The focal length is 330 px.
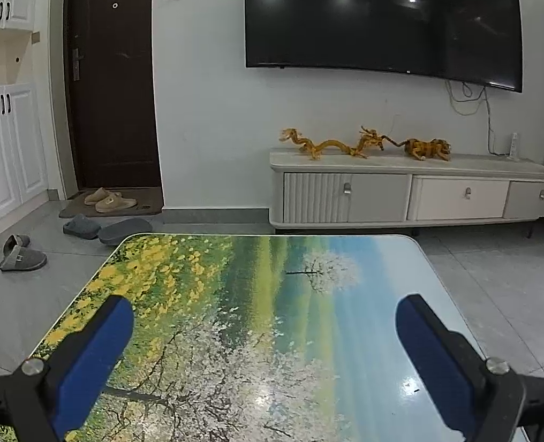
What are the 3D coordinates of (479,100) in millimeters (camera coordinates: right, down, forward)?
(1174, -659, 1492)

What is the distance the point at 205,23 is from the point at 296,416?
5.319 feet

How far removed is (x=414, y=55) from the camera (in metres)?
1.362

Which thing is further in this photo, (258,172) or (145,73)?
(145,73)

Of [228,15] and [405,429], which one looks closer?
[405,429]

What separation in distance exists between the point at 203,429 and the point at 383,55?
1.597 meters

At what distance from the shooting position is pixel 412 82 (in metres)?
1.468

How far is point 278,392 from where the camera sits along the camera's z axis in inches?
12.42

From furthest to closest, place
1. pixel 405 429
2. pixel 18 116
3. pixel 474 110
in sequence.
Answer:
pixel 18 116 → pixel 474 110 → pixel 405 429

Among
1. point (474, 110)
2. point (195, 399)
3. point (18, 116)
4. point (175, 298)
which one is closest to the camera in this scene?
point (195, 399)

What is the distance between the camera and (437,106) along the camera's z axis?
1.515m

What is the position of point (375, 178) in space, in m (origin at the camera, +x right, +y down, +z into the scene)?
(0.454, -0.182, 1.382)

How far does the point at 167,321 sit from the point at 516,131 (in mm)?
2108

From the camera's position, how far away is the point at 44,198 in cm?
207.3

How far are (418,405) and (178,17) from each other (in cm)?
172.6

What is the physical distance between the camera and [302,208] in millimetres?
1438

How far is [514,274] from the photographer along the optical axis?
1.237m

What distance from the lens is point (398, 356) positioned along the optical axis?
0.352 meters

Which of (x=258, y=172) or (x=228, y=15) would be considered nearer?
(x=228, y=15)

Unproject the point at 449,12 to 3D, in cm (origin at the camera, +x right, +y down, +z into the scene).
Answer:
(91.8, -104.8, 124.6)

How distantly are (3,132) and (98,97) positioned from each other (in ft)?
2.590

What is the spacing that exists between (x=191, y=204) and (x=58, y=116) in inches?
53.19

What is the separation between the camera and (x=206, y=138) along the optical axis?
5.298 feet
